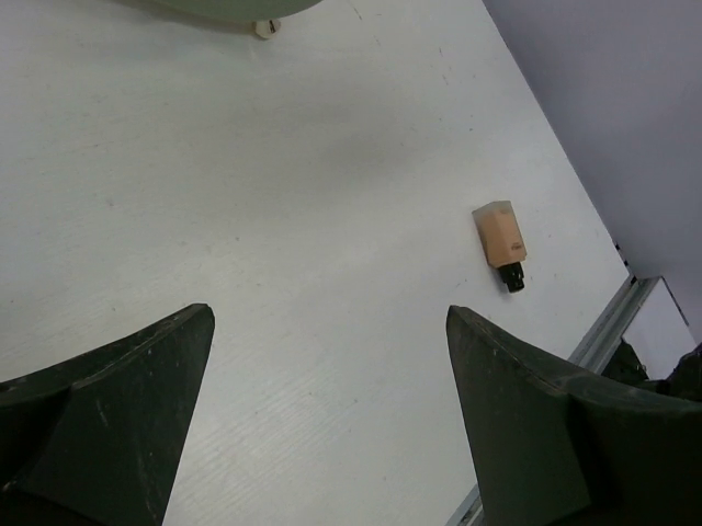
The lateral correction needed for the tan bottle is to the right.
